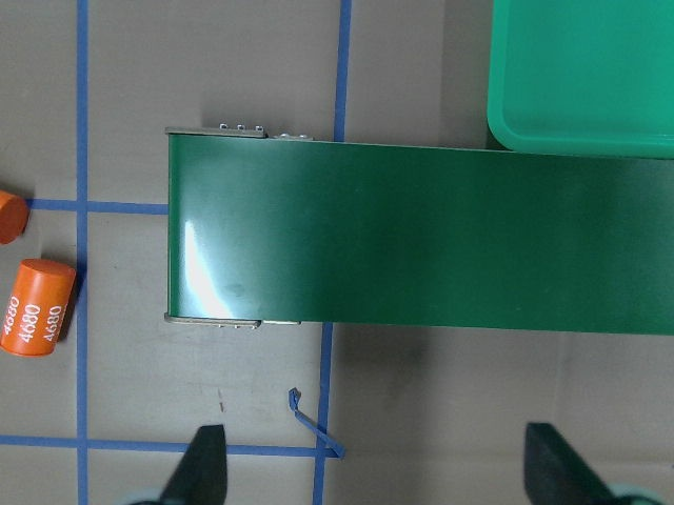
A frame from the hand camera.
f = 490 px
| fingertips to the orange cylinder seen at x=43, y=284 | 0.387 metres |
